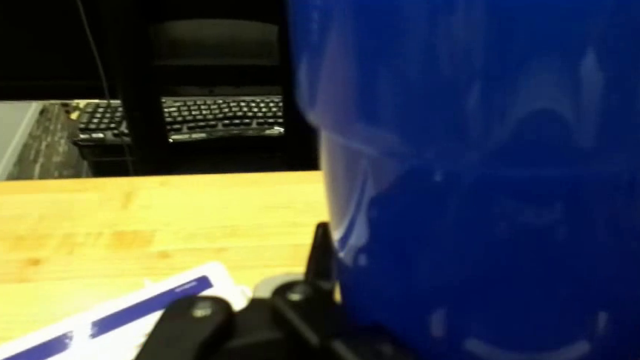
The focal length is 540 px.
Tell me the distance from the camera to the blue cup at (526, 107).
7.3 centimetres
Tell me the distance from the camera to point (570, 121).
7.3 centimetres
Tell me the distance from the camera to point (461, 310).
9.6 centimetres
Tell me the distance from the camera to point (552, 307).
9.3 centimetres
